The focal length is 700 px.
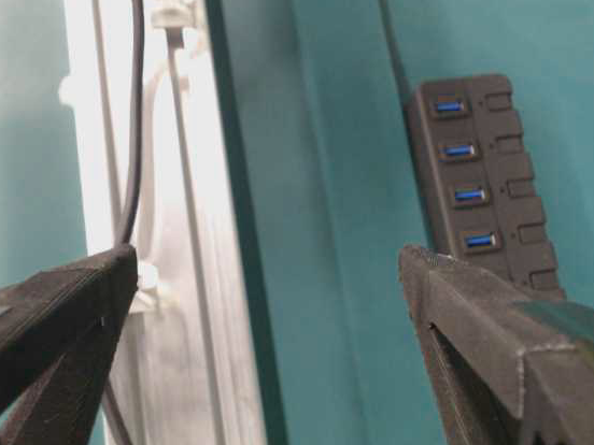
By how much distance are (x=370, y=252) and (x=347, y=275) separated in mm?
16

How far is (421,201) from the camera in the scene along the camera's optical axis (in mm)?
324

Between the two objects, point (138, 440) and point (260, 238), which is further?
point (260, 238)

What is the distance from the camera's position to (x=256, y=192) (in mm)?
316

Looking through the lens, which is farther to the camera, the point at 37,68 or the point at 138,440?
the point at 37,68

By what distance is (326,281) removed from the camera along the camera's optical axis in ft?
1.016

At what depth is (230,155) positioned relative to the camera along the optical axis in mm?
318

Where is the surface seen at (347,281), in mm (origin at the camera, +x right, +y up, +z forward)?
(22, -26, 311)

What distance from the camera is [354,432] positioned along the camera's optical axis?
0.965ft

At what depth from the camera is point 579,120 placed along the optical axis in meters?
0.347

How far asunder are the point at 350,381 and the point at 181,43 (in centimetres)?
16.8

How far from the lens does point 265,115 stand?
32.7cm

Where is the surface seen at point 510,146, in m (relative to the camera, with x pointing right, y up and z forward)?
(0.097, 0.034, 0.320)

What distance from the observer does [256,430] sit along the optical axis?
0.267 meters

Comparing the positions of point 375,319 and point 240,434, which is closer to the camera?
point 240,434

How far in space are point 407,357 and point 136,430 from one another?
0.119m

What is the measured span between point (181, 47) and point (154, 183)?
0.223 feet

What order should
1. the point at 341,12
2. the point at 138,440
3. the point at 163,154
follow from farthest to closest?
the point at 341,12 > the point at 163,154 > the point at 138,440

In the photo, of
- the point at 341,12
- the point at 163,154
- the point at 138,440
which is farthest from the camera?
the point at 341,12

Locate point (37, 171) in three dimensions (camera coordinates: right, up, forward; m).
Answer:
(-0.115, 0.023, 0.307)

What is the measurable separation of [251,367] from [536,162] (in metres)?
0.170

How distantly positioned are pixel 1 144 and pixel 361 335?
0.592ft

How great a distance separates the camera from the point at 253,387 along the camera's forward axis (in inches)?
10.73
